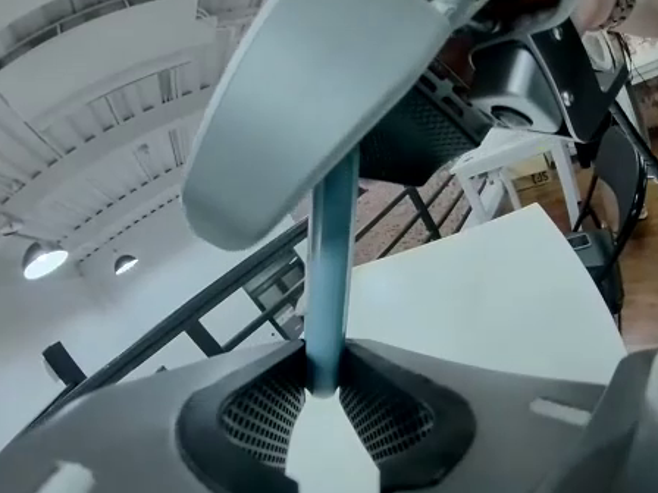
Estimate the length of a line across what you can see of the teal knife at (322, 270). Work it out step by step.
Real span ≈ 1.4 cm
Opposite edges: (307, 269), (349, 273)
Apparent span = √((349 − 307)² + (273 − 269)²) = 42 px
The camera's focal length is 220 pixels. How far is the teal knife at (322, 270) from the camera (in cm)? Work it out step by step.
Depth = focal length × real span ÷ apparent span = 220 × 1.4 ÷ 42 = 7.3 cm
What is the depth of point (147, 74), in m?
1.275
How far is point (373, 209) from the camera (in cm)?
444.7
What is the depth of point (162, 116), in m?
2.090
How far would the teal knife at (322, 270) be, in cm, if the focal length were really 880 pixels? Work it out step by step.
Depth = focal length × real span ÷ apparent span = 880 × 1.4 ÷ 42 = 29.3 cm
